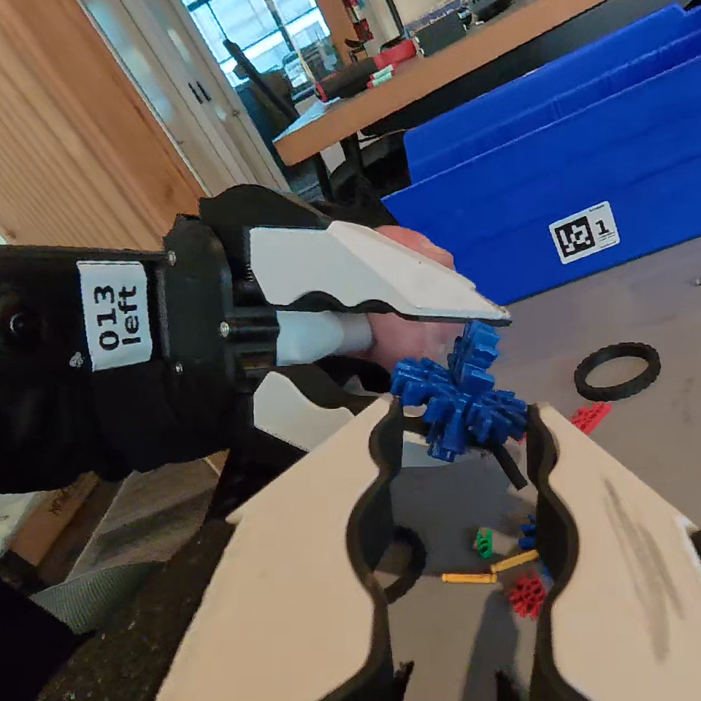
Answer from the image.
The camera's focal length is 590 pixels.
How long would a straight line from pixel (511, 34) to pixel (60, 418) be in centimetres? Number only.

63.1

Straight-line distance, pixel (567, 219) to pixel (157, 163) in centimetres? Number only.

57.9

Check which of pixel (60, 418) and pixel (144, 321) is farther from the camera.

pixel (60, 418)

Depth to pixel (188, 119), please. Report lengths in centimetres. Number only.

500.8

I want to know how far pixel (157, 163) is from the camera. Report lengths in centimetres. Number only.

82.6

